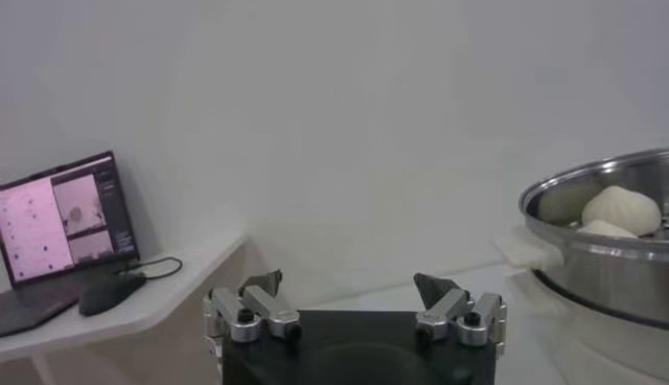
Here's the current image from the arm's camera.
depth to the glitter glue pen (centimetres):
Not in view.
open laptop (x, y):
(66, 226)
